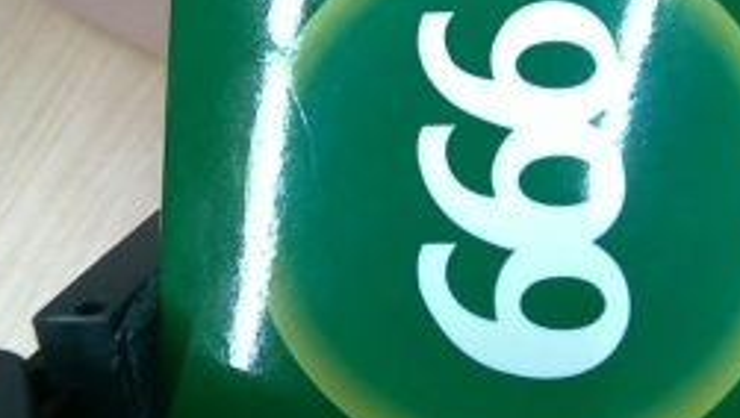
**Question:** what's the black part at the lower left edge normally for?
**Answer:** Gripping and holding objects

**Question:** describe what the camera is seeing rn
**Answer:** A close-up of a shiny green item with big white digits and a yellow-green ring, next to a black gripper part over a pale wood-look surface.

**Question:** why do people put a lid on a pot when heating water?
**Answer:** The lid keeps heat and steam in, so the water boils faster.

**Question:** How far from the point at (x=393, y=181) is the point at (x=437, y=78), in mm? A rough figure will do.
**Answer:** 13

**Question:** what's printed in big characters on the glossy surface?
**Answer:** It has three large white digits that look like 666 or 999, turned sideways.

